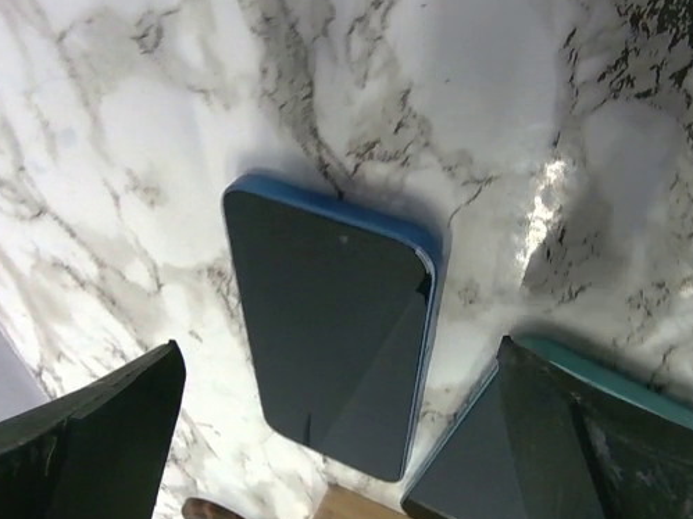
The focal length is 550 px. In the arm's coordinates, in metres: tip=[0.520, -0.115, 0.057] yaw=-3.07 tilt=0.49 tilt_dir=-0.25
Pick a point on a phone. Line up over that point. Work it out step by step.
Phone: pixel (338, 278)
Going straight down, the gripper lands at: (381, 296)
Gap right in the picture ~ -0.015 m
Gap up in the picture ~ 0.002 m
Picture right, in the arm's axes = (cos(yaw), sin(yaw)) = (cos(-3.07), sin(-3.07)) = (-0.997, -0.072)
Picture up, in the arm's axes = (-sin(yaw), cos(yaw)) = (0.072, -0.997)
Move = gap right * picture right + gap up * picture up = -0.015 * (-0.997, -0.072) + 0.002 * (0.072, -0.997) = (0.015, -0.001) m
Goal = tip + move = (0.520, -0.115) + (0.015, -0.001) = (0.535, -0.116) m
Distance to move = sqrt(0.015**2 + (-0.001)**2) = 0.015 m
Lined up already (within 0.02 m)? 0.015 < 0.02, so yes
